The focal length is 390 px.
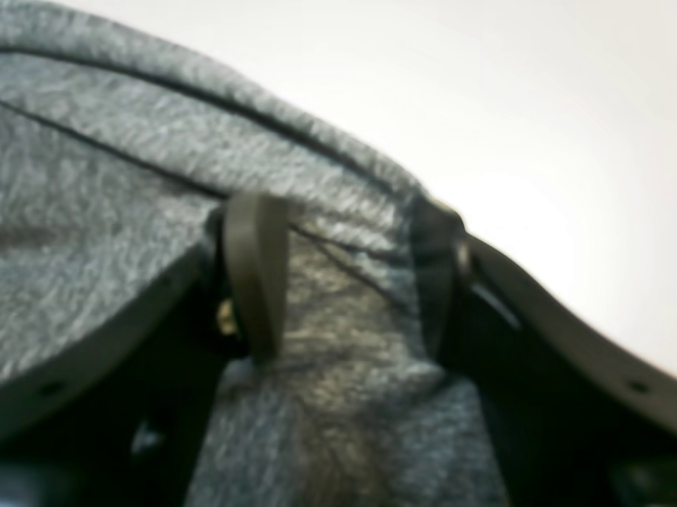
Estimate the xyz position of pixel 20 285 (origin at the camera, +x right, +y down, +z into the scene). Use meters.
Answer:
(-0.094, 0.009, 0.116)

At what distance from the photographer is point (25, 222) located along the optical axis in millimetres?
118

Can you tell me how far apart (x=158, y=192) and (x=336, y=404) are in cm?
8.1

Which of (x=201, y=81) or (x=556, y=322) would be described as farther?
(x=201, y=81)

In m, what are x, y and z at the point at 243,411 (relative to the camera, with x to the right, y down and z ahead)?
(-0.025, 0.042, 0.104)

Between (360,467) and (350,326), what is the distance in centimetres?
3.7

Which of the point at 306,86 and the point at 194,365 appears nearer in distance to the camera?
the point at 194,365

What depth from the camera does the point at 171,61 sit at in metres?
0.119

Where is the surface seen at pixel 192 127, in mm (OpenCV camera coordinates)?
(-44, -38, 118)

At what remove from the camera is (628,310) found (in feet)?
0.359

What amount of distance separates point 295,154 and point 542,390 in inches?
3.41

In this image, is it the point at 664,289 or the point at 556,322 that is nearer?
the point at 556,322

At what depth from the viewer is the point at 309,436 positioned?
102 mm

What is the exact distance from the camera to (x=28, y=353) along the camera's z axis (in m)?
0.112

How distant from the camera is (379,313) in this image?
0.109 m

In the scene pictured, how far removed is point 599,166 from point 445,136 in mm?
48

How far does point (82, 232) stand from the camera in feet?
0.385

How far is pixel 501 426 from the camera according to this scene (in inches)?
3.03

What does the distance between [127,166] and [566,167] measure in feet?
0.445

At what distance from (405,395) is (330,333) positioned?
0.026m

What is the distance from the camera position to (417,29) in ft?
0.435
